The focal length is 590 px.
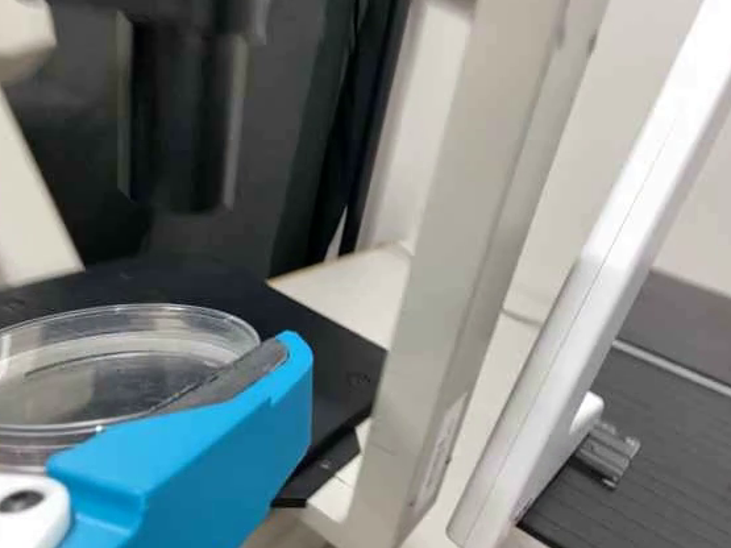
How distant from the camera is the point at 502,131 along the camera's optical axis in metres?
0.176

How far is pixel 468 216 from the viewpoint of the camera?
0.187 m

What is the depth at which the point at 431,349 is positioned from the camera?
204 millimetres

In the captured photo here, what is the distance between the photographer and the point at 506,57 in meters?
0.171

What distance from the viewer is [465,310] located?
7.71 inches

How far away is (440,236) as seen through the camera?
19.3cm

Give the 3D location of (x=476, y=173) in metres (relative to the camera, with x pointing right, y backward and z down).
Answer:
(0.034, -0.183, -0.031)

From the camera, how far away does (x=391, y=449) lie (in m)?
0.221

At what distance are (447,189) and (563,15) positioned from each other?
57 millimetres

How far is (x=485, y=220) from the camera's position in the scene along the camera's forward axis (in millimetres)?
185

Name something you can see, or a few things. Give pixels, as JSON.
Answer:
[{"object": "petri dish", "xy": [84, 390]}]

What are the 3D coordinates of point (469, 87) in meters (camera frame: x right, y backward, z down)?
(0.031, -0.178, -0.055)
